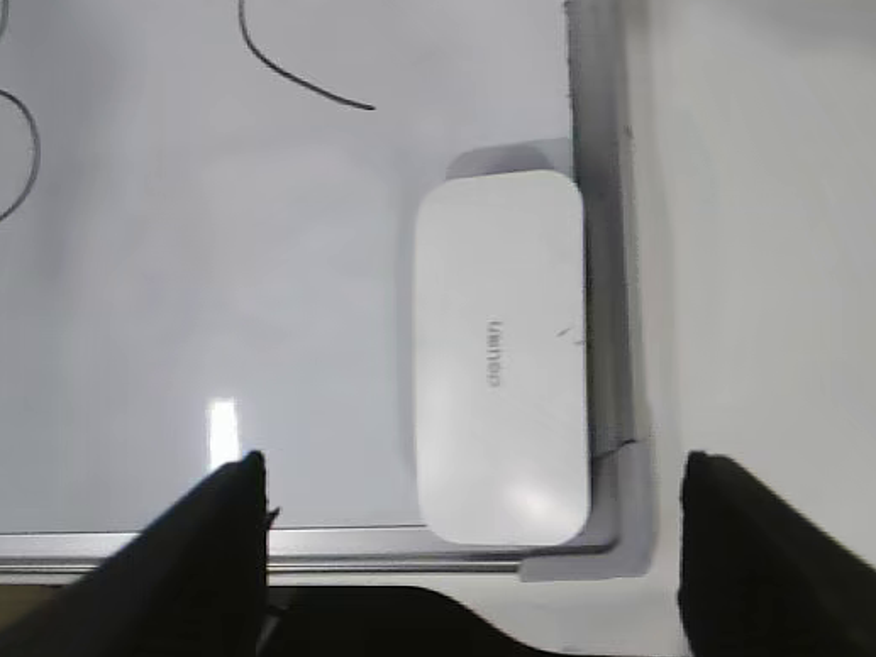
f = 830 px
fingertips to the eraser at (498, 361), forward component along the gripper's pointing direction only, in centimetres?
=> 17 centimetres
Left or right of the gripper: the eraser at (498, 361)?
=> right
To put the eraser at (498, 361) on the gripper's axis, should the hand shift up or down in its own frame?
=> down
